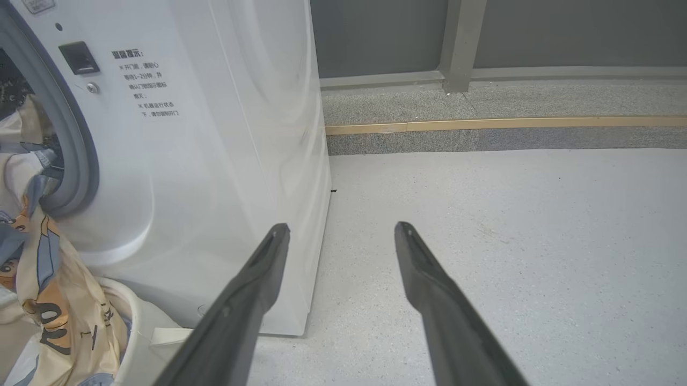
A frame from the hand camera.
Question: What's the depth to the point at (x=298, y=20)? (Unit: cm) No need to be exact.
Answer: about 41 cm

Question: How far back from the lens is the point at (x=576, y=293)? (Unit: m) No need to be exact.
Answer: about 0.50 m

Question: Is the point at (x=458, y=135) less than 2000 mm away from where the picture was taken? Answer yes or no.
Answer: yes

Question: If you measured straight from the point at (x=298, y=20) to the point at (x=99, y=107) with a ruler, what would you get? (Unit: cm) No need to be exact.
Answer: about 31 cm

